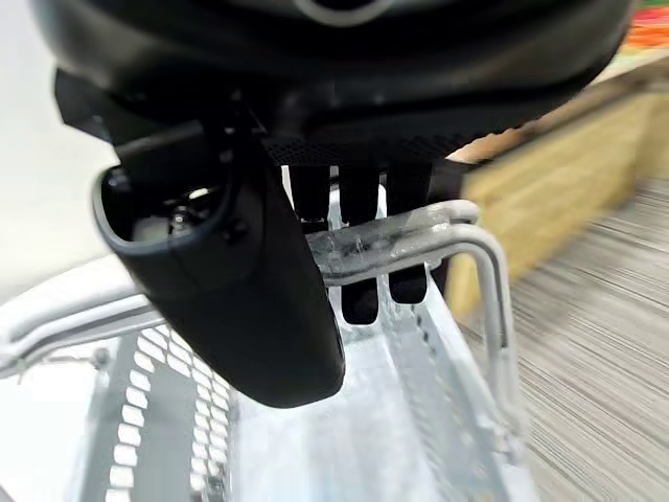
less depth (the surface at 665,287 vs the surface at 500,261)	the surface at 500,261
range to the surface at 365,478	33 cm
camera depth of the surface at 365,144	6 cm
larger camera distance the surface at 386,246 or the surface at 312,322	the surface at 386,246
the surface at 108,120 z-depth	5 cm
